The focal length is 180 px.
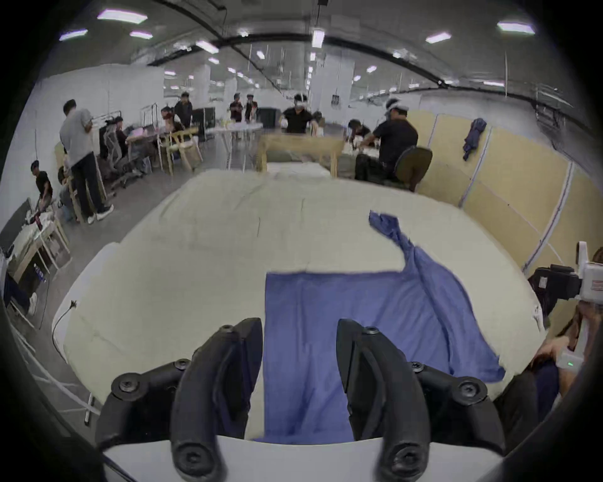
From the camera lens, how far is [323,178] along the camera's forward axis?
97.5 cm

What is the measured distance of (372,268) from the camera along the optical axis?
1.495 ft

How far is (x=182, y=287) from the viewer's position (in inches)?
13.51

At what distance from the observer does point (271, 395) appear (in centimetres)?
20.8

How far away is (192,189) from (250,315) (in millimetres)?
700

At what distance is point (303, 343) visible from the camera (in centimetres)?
29.2

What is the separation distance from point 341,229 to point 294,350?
40.9 centimetres

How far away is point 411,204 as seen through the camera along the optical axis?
2.835ft

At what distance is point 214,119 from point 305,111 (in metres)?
4.839

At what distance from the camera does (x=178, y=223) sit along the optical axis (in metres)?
0.516

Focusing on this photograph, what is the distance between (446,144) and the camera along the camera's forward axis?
59.41 inches

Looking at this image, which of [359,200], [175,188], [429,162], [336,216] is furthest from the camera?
[175,188]

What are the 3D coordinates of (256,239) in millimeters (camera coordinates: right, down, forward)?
(-130, -5, 498)

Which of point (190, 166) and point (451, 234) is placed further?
point (190, 166)

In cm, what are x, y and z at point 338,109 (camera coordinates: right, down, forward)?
(124.5, -452.0, 492.9)

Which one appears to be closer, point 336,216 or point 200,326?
point 200,326

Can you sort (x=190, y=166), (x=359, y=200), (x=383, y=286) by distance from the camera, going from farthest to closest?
(x=190, y=166) > (x=359, y=200) > (x=383, y=286)

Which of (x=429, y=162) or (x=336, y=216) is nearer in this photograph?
(x=336, y=216)

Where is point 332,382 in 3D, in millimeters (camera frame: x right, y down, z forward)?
(49, 228, 229)

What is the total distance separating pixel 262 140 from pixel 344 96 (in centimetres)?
599.3

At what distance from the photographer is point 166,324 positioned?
26.9 centimetres

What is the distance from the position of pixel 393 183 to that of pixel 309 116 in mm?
2039

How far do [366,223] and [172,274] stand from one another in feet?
2.087
